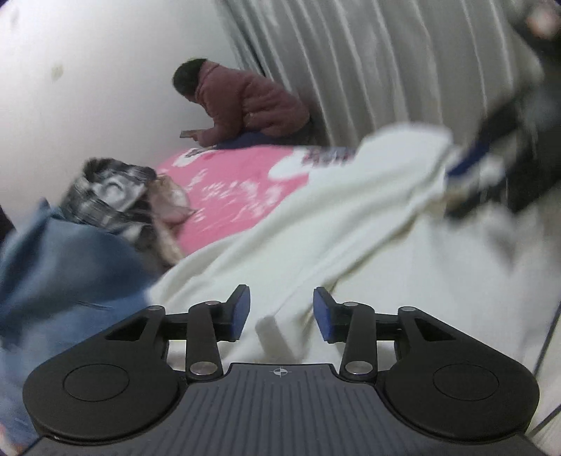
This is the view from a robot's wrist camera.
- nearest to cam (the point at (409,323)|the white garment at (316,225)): The point at (409,323)
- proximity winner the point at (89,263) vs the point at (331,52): The point at (89,263)
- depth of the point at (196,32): 1.335 m
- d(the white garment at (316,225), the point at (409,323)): 0.174 m
